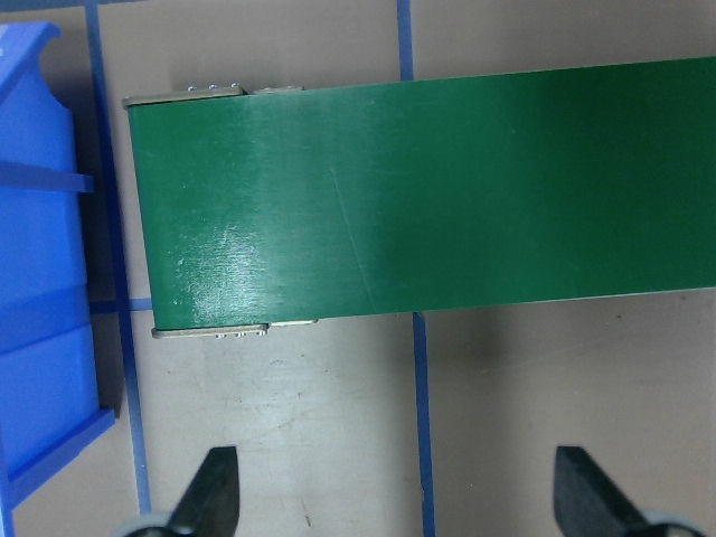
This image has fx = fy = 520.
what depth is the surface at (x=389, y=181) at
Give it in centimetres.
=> The camera sees the surface at (x=389, y=181) at a depth of 34.1 cm.
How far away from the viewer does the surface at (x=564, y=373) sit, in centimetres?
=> In camera coordinates, the surface at (x=564, y=373) has a depth of 42.4 cm.
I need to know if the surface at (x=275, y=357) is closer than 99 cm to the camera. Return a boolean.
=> true
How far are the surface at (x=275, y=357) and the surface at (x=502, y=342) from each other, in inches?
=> The surface at (x=502, y=342) lies at a distance from the surface at (x=275, y=357) of about 7.3 in.
